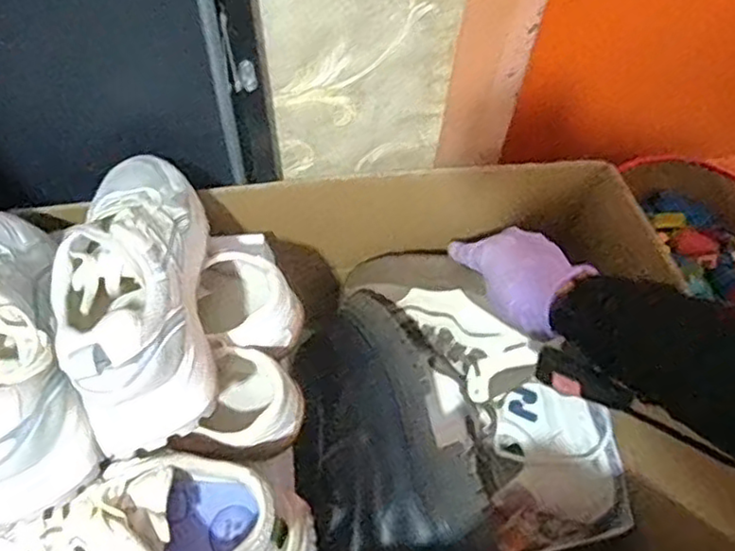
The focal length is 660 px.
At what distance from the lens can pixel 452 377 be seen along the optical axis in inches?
27.78

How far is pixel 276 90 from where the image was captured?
54.2 centimetres

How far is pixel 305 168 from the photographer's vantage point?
645 mm

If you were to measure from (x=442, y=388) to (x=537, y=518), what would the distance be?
155mm

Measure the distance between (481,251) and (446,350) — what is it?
0.482ft

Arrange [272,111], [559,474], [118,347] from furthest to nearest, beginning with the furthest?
1. [559,474]
2. [272,111]
3. [118,347]

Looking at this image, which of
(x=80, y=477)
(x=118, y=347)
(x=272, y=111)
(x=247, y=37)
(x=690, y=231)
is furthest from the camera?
(x=690, y=231)

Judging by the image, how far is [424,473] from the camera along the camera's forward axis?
22.38 inches

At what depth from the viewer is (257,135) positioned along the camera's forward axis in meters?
0.574

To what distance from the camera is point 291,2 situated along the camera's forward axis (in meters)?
0.476

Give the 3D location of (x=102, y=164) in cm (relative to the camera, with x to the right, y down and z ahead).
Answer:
(-23.2, -9.7, 56.0)

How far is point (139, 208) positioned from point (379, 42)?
0.231 metres

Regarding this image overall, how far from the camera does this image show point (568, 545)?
67.6 centimetres

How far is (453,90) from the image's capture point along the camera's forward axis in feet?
1.904

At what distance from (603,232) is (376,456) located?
29.7cm

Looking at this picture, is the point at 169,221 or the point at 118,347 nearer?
the point at 118,347

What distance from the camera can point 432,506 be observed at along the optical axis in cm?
56.0

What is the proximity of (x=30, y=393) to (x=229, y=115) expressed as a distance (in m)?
0.258

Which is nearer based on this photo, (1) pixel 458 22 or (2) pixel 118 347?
(2) pixel 118 347

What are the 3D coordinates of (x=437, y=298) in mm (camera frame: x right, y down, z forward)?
(71, 22, 685)

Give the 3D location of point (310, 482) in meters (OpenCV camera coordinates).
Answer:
(-0.051, 0.182, 0.590)

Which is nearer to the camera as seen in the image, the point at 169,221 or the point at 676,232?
the point at 169,221

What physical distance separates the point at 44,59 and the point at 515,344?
0.496 m
